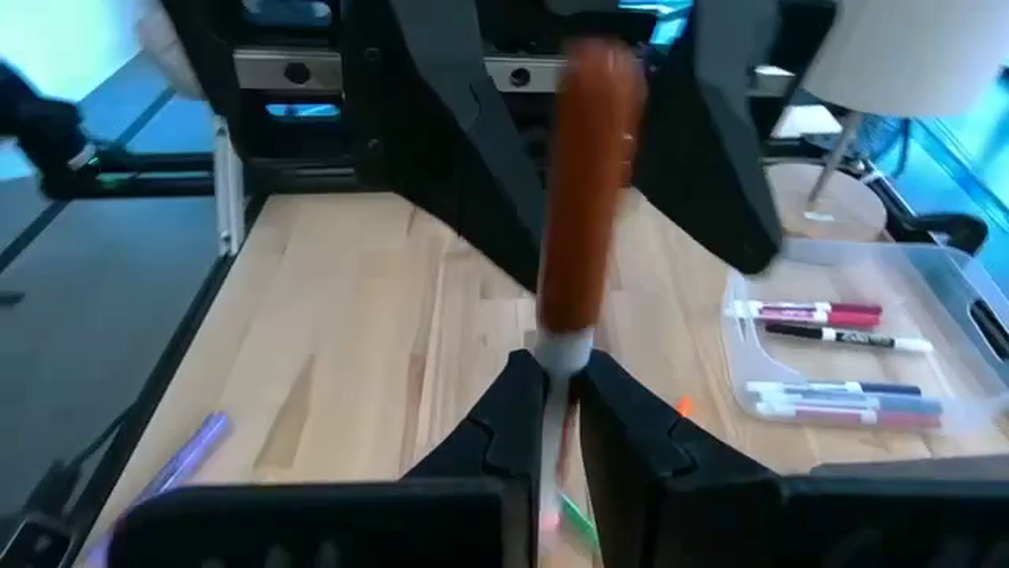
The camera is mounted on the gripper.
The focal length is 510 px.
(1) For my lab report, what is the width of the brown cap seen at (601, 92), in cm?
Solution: I'd estimate 1.1 centimeters.
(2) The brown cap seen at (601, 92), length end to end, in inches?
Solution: It's about 1.8 inches long.
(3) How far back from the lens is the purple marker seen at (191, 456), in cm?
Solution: 38.7 centimeters, roughly.
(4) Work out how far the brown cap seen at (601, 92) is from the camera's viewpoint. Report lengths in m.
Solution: Roughly 0.068 meters from the viewpoint.
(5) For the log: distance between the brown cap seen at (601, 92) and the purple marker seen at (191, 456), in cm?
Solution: Approximately 44.1 centimeters.
